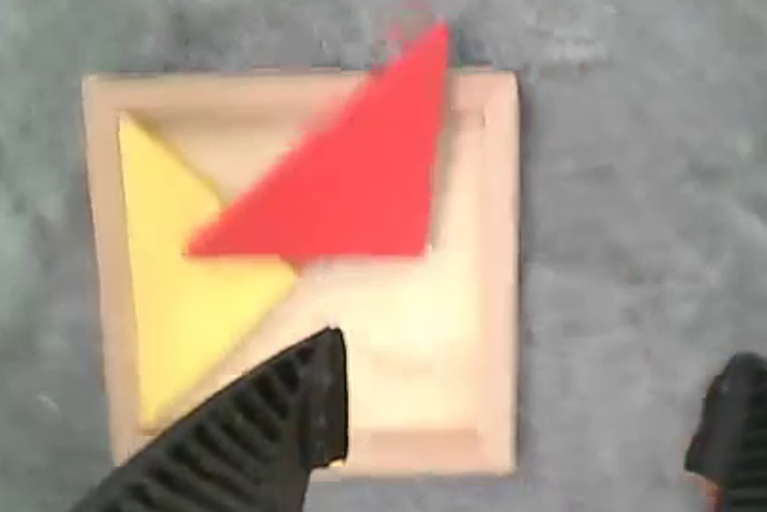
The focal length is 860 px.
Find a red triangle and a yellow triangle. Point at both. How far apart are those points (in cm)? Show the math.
Red triangle: pixel (347, 174), depth ≈ 24.2 cm
Yellow triangle: pixel (183, 290), depth ≈ 25.0 cm
Gap in the image plane ≈ 5.9 cm
Depth gap = 25.0 - 24.2 = 0.8 cm
Distance = √(gap in the image plane² + depth gap²) = √(5.9² + 0.8²) = 6.0 cm
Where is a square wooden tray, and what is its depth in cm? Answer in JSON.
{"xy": [488, 261], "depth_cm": 24.6}
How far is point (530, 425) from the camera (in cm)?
26.3
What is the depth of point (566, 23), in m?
0.241
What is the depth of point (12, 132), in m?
0.252
